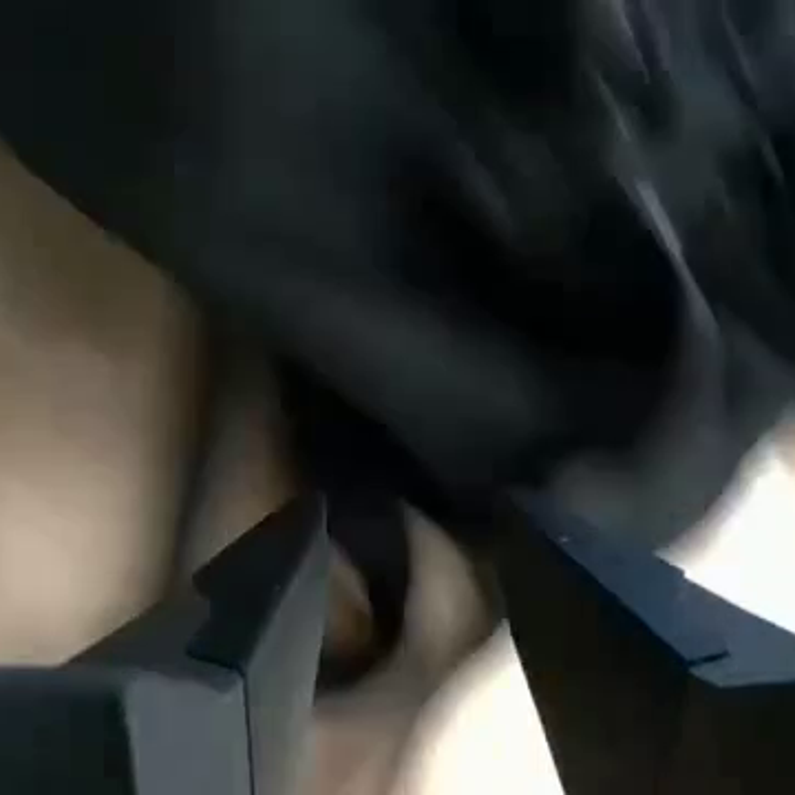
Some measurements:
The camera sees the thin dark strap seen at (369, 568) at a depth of 23 centimetres.
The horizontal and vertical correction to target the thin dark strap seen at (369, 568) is 1 centimetre left and 8 centimetres down.
